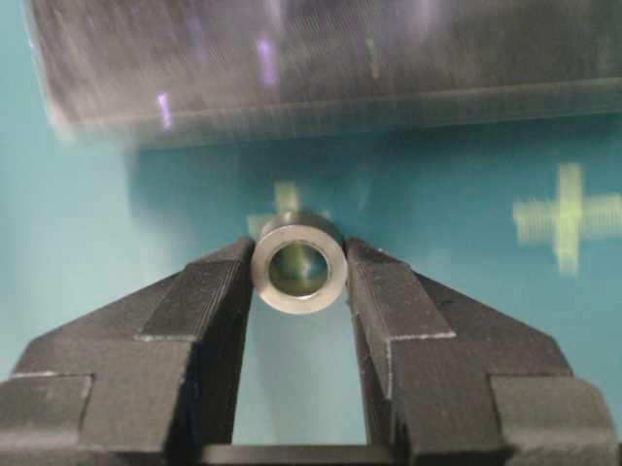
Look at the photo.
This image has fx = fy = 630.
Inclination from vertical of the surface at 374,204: 90 deg
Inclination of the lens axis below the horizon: 67 deg
